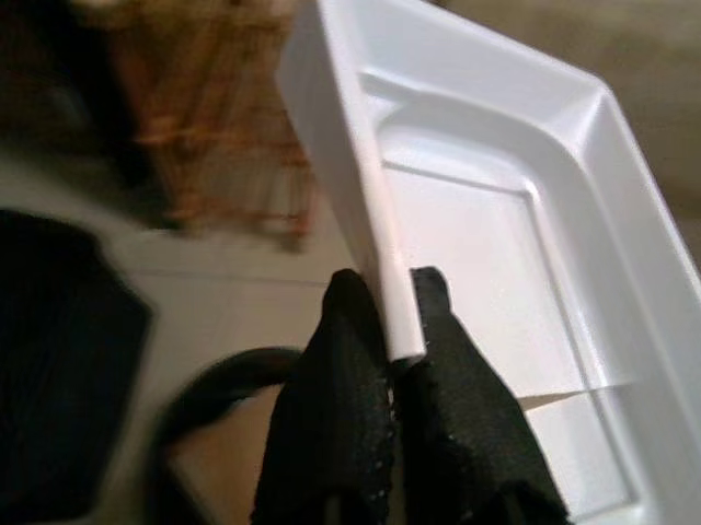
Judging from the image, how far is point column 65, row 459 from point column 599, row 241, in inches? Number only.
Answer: 22.8
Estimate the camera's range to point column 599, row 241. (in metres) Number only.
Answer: 0.171
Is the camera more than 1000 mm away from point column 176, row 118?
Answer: No
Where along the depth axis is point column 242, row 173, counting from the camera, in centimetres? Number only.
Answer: 87.0
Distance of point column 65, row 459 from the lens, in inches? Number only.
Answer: 19.5
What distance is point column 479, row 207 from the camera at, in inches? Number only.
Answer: 6.5
